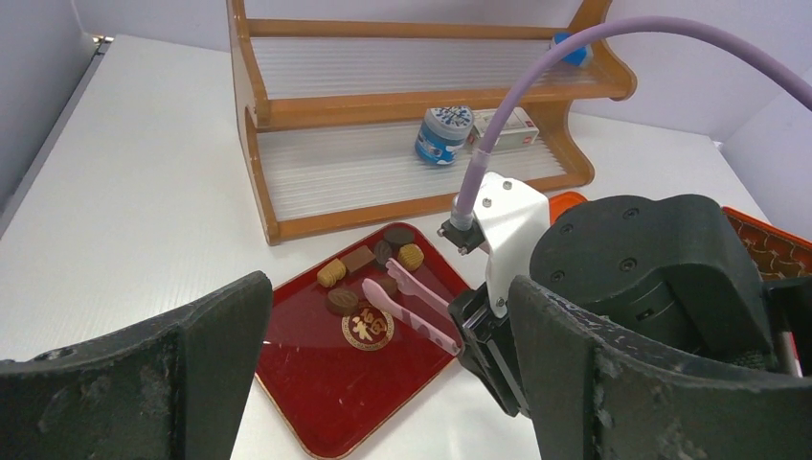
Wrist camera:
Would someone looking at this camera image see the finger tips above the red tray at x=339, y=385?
Yes.
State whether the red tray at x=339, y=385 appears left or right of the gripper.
Left.
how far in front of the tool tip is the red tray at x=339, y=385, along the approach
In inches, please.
Approximately 2.2 inches.
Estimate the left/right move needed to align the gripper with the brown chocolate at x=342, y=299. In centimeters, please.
6.1 centimeters to the left to line up with the brown chocolate at x=342, y=299.
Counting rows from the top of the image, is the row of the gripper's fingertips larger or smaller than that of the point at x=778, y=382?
The row number is smaller for the gripper's fingertips.
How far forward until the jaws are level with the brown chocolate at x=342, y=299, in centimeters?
13.8 centimeters ahead.
